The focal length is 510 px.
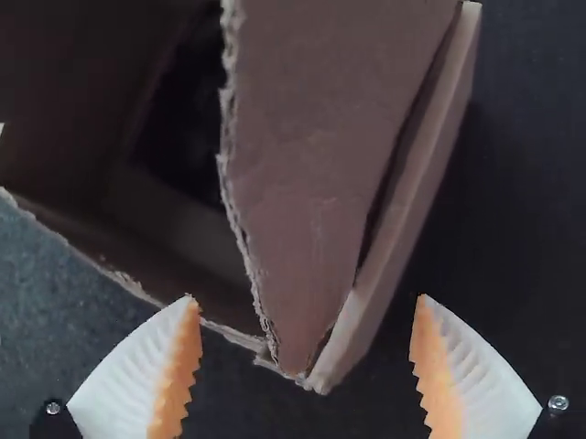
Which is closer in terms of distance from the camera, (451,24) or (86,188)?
(451,24)

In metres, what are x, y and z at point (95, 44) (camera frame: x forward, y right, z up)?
(0.216, -0.101, 0.093)

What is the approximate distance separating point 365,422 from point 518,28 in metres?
0.207

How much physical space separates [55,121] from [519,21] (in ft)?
0.776

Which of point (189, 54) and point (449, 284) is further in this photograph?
point (189, 54)

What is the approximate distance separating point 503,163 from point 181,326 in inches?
6.33

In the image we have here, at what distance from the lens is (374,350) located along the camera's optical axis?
21.8 centimetres

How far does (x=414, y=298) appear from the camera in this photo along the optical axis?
21.6cm

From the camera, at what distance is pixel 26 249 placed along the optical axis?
28.1 centimetres

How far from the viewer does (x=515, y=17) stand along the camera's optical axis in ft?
0.699

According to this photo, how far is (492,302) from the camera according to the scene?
206 millimetres

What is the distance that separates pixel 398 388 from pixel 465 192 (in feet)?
0.304

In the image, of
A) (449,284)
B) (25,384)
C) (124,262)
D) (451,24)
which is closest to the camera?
(451,24)

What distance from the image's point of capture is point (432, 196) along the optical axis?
0.672 feet

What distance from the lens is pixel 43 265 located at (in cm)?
27.4

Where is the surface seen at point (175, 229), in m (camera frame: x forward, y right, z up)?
(0.248, -0.063, 0.001)

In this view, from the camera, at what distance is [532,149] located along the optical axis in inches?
8.15

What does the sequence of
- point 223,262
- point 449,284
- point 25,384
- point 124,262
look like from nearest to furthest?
point 124,262 < point 449,284 < point 223,262 < point 25,384

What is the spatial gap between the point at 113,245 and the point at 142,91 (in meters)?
0.102

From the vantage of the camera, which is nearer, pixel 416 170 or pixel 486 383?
pixel 486 383

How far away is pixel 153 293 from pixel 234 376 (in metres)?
0.093

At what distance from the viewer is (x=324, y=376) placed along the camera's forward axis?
13.3 cm

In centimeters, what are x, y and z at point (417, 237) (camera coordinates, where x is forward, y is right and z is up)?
(21.7, 5.2, -0.3)
